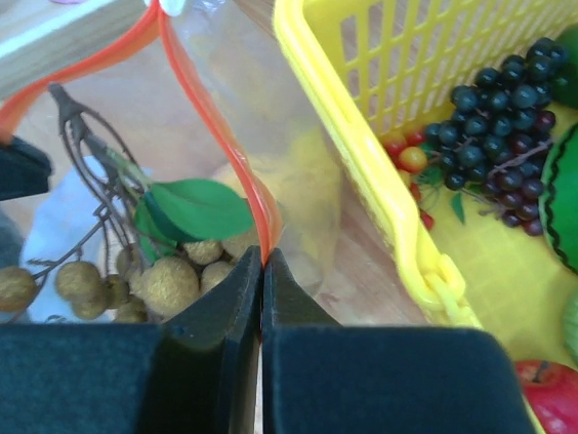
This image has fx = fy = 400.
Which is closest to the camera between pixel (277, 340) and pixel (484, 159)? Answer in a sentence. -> Pixel (277, 340) is the nearer one.
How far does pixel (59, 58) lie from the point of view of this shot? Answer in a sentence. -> Its depth is about 43.5 cm.
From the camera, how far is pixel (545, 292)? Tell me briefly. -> Roughly 36.3 cm from the viewpoint.
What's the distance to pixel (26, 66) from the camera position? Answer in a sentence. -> Pixel (26, 66) sits about 42.2 cm away.
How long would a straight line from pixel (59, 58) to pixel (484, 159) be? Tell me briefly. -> Just about 45.3 cm.
